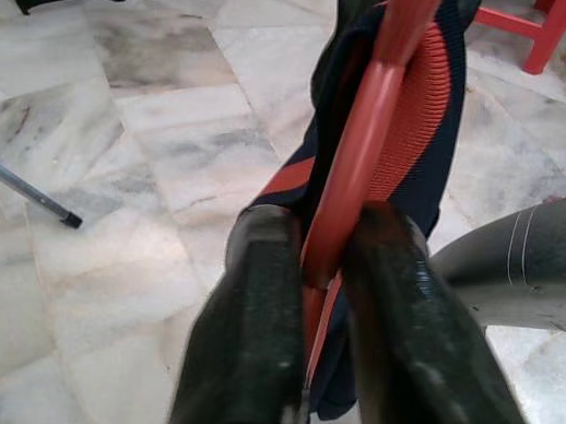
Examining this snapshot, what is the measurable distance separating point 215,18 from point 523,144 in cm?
92.2

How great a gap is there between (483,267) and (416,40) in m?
0.336

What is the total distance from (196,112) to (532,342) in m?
0.890

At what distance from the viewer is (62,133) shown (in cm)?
102.6

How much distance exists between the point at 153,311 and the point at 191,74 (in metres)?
0.630

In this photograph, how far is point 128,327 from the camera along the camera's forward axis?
2.691ft

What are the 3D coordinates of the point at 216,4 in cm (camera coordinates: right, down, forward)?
(-19.9, -62.4, 130.5)

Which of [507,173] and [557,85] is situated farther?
[557,85]

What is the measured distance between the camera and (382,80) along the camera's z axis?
2.94 inches

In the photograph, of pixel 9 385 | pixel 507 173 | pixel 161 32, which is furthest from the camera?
pixel 161 32

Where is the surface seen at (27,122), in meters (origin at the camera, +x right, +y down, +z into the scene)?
(-0.602, -0.211, 1.036)

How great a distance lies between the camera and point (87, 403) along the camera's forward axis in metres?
0.756

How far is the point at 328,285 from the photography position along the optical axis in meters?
0.089

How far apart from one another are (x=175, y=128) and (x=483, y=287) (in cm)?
85.2

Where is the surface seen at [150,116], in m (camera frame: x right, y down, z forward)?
(-0.323, -0.233, 1.069)

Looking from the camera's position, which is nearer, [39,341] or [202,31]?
[39,341]

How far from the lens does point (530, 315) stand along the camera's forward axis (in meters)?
0.349

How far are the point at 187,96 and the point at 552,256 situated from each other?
0.966m

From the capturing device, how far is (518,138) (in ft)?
3.679

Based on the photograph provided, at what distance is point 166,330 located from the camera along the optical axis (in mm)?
822

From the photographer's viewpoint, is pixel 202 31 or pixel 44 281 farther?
pixel 202 31

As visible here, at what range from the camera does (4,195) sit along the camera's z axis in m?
0.939

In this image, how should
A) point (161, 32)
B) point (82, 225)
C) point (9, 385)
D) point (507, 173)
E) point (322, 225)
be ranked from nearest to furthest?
point (322, 225) → point (9, 385) → point (82, 225) → point (507, 173) → point (161, 32)
